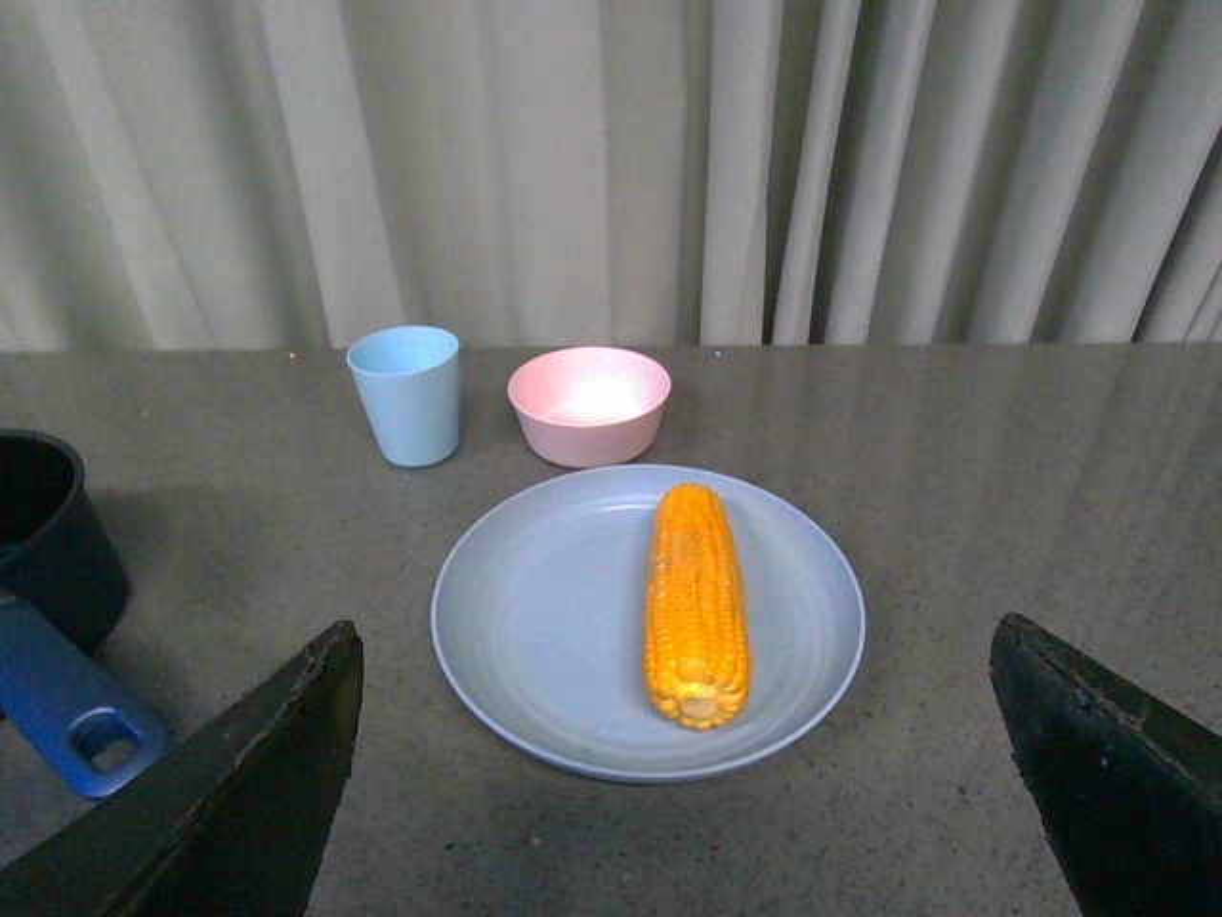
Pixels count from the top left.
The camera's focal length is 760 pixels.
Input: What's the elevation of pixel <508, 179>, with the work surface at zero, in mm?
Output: approx. 152 mm
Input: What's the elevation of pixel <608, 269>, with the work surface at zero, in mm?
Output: approx. 77 mm
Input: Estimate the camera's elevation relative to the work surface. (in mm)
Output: approx. 304 mm
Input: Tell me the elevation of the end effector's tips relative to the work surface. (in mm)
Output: approx. 230 mm
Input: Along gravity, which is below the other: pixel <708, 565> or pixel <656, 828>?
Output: pixel <656, 828>
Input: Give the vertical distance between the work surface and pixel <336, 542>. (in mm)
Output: approx. 0 mm
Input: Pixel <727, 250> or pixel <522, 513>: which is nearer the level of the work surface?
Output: pixel <522, 513>
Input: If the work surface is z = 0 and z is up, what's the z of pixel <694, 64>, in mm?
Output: approx. 236 mm
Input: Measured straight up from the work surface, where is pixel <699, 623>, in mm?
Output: approx. 49 mm
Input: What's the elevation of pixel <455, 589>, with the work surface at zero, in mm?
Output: approx. 24 mm
